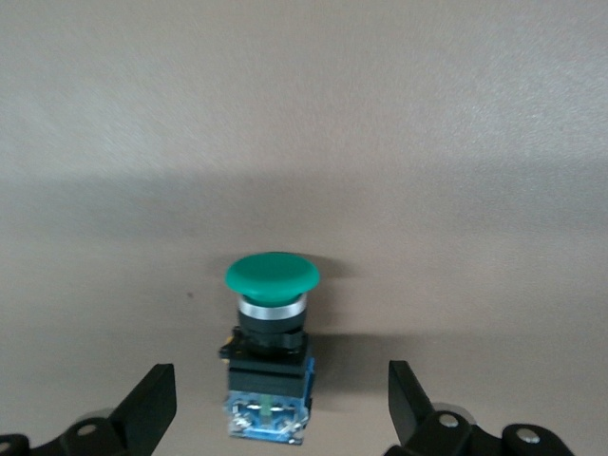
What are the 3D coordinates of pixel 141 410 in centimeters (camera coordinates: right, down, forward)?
(-5.5, 5.9, 12.0)

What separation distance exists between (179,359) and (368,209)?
12.1 centimetres

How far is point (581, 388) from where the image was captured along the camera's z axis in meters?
0.166

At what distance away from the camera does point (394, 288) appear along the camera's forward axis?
166 mm

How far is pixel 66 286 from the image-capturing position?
184 millimetres

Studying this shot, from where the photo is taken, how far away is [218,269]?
0.174m

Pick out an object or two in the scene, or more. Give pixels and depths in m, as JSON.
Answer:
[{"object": "button", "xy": [271, 353], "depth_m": 0.153}]

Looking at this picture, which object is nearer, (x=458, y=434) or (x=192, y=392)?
(x=458, y=434)

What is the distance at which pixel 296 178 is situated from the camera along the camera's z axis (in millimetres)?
161

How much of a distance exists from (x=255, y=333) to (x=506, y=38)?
6.05 inches

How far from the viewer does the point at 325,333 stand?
0.176 metres

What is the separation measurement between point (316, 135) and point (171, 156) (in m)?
0.066

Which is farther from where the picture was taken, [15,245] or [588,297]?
[15,245]

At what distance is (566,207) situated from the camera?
15.2 centimetres

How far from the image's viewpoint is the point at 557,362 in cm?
16.5

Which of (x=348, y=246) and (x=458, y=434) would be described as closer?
(x=458, y=434)

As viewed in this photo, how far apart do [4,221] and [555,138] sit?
0.254 metres

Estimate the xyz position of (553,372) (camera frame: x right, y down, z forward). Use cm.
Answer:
(11.2, 6.4, 16.6)
